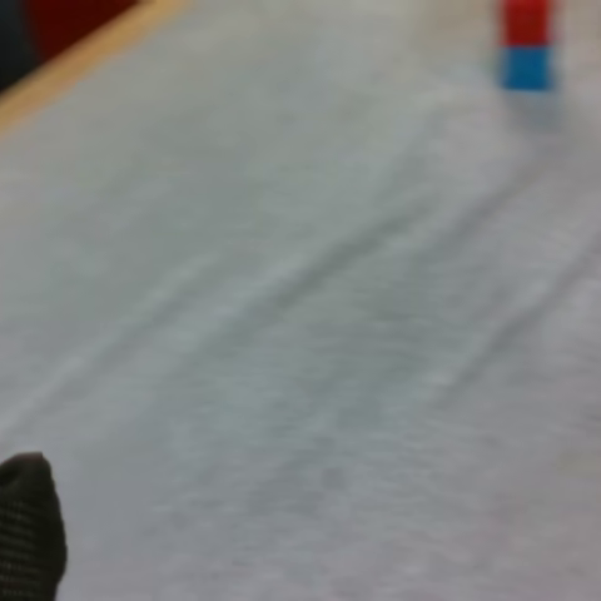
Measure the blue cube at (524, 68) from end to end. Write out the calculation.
Physical span ~ 3.7 cm
Endpoints: (502, 69), (552, 68)
Apparent span = sqrt((552 - 502)**2 + (69 - 68)**2) = 50 px
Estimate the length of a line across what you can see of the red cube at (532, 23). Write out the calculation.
Physical span ~ 3.5 cm
Endpoints: (502, 23), (551, 23)
Apparent span = 551 - 502 = 49 px
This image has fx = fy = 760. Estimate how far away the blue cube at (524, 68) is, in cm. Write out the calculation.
Distance = focal length * physical span / apparent span = 760 * 3.7 / 50 = 56.2 cm
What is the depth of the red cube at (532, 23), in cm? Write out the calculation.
Distance = focal length * physical span / apparent span = 760 * 3.5 / 49 = 54.3 cm
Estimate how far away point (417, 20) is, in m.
0.674
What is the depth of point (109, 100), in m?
0.663
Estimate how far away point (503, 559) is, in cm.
39.7
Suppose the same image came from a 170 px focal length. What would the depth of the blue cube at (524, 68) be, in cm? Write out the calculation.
Distance = focal length * physical span / apparent span = 170 * 3.7 / 50 = 12.6 cm
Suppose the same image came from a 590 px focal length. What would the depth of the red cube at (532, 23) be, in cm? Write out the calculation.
Distance = focal length * physical span / apparent span = 590 * 3.5 / 49 = 42.1 cm
